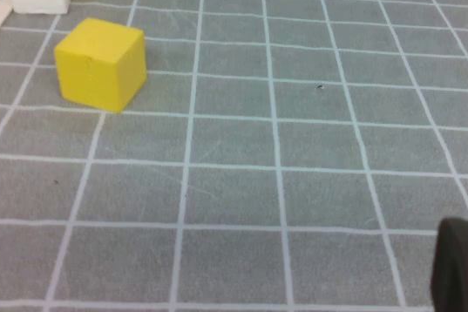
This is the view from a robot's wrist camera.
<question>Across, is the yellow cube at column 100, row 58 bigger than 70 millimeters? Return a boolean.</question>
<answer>false</answer>
